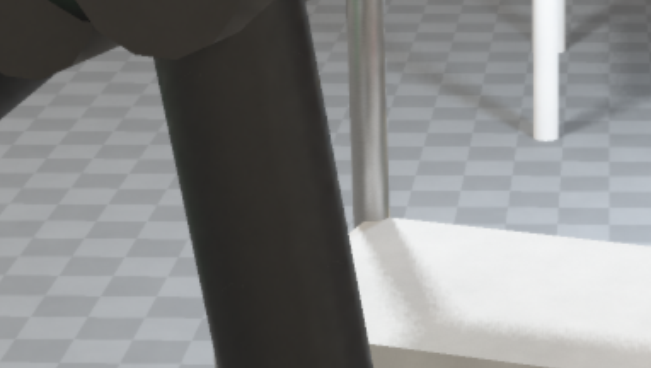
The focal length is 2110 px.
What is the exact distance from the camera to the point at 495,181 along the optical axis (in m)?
2.210

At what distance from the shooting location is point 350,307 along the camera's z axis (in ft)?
2.444

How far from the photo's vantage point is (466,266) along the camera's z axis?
0.973m

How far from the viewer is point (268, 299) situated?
72.9 cm

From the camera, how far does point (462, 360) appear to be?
34.40 inches

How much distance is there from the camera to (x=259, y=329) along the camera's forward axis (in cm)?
73.3

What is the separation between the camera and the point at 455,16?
290.3 cm
